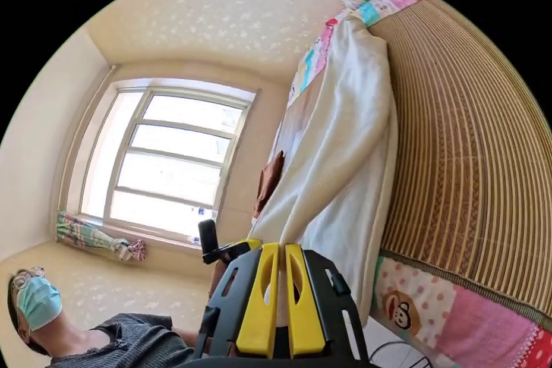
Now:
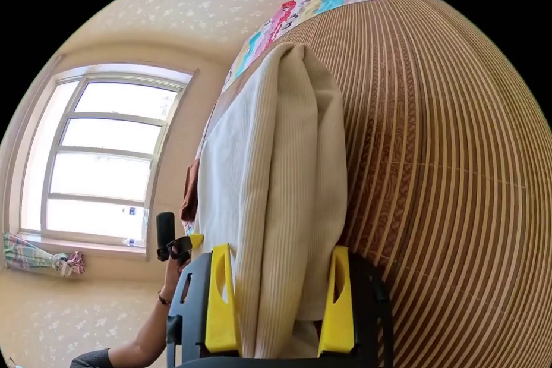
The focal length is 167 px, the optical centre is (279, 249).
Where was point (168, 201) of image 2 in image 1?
[236, 205]
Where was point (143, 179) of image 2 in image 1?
[213, 185]
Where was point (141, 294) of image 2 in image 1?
[198, 289]
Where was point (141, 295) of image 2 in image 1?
[199, 289]
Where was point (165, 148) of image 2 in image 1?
[235, 158]
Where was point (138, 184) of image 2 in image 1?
[207, 188]
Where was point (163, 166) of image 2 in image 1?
[233, 174]
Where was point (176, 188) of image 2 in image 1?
[245, 194]
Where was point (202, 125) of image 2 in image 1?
[269, 139]
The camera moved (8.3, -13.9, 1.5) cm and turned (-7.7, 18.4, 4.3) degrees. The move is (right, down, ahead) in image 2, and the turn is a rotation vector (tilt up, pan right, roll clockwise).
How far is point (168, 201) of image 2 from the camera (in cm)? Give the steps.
Same point in image 1: (236, 205)
Lens distortion: too large to triangulate
Estimated depth ≈ 129.1 cm
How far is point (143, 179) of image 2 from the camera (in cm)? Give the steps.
Same point in image 1: (213, 185)
Lens distortion: too large to triangulate
Estimated depth ≈ 123.2 cm
